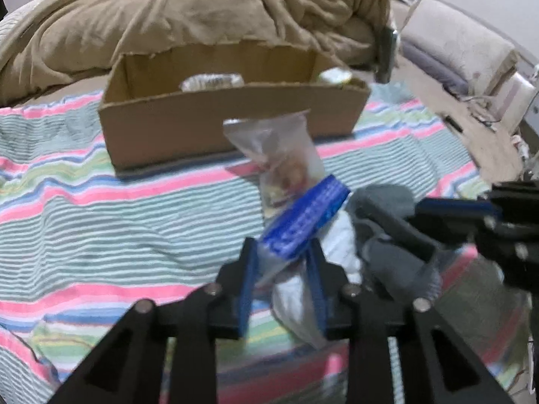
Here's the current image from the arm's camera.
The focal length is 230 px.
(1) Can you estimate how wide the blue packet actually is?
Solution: The physical width of the blue packet comes out to 2.2 cm.
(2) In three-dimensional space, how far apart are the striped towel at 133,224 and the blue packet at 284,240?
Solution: distance from the striped towel at 133,224 to the blue packet at 284,240 is roughly 11.1 cm
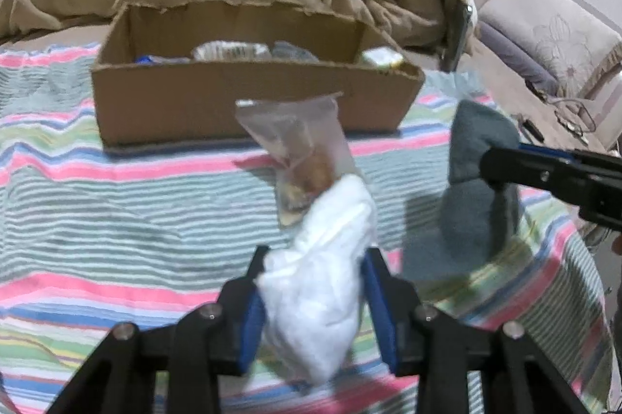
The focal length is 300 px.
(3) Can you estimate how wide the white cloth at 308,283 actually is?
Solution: The physical width of the white cloth at 308,283 comes out to 3.8 cm.
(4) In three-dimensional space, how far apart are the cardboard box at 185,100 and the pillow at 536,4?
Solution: distance from the cardboard box at 185,100 to the pillow at 536,4 is roughly 152.1 cm
